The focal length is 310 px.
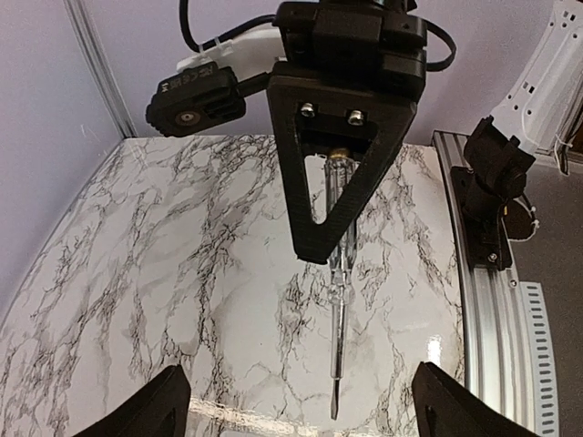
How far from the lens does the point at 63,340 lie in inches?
13.29

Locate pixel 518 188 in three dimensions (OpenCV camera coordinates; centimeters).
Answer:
(27.2, -4.5, 30.9)

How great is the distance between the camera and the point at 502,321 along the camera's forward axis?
12.27 inches

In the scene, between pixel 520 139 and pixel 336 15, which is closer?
pixel 336 15

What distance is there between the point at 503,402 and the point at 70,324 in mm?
578

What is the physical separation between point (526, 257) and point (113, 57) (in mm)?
884

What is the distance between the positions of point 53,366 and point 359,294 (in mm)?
442

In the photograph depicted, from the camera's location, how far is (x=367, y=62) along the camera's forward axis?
0.366 feet

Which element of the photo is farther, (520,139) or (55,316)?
(55,316)

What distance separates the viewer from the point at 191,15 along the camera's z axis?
462 mm

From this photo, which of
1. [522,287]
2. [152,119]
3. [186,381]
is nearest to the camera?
[186,381]

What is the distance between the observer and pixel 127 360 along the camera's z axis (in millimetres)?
322

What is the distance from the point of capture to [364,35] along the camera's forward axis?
0.332 ft

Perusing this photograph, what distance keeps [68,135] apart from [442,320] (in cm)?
75.2

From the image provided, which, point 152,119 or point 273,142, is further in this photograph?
point 273,142

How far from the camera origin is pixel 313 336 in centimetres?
33.3

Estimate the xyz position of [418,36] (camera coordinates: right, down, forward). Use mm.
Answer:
(47, -73, 98)

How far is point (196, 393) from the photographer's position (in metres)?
0.296

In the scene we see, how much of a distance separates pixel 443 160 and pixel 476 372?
36.6 centimetres

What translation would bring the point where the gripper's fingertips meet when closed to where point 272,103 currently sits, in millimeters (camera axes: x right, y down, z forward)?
(-12, -106, 34)

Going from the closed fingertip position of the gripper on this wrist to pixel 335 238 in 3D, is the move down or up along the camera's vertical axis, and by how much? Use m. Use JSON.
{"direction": "up", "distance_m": 0.047}

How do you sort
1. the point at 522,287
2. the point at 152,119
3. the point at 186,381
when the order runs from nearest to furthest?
1. the point at 186,381
2. the point at 152,119
3. the point at 522,287

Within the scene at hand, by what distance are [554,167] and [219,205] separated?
66.1 cm

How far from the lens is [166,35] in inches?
19.53

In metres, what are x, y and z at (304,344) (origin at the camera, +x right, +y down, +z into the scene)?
(0.008, 0.134, 0.328)

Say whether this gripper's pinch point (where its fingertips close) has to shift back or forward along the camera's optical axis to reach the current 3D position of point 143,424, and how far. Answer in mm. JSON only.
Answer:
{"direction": "back", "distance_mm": 31}

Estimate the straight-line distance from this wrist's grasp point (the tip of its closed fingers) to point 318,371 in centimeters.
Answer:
23.9
